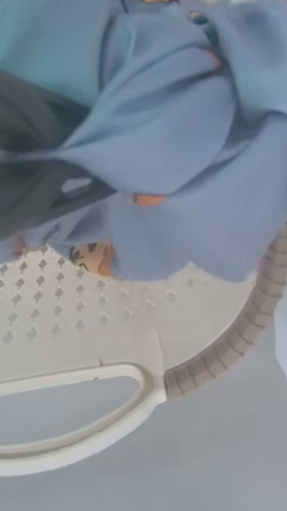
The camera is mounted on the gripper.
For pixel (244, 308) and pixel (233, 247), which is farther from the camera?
Pixel (244, 308)
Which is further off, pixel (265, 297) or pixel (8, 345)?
Pixel (8, 345)
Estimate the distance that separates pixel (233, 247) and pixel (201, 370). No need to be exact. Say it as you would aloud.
Ninety-three millimetres
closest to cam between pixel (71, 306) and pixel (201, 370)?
Pixel (201, 370)
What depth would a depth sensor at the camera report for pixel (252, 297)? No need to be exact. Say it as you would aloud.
One hundred eighty-one millimetres
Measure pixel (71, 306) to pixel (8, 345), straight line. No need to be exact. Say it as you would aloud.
Thirty-two millimetres
